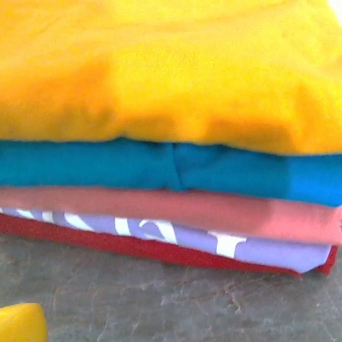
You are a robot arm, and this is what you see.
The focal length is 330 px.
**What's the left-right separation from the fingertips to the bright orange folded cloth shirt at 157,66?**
Left 1.7 centimeters

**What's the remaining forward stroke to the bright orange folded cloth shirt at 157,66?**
7.1 centimeters

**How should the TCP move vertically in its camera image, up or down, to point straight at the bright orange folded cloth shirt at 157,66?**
Up

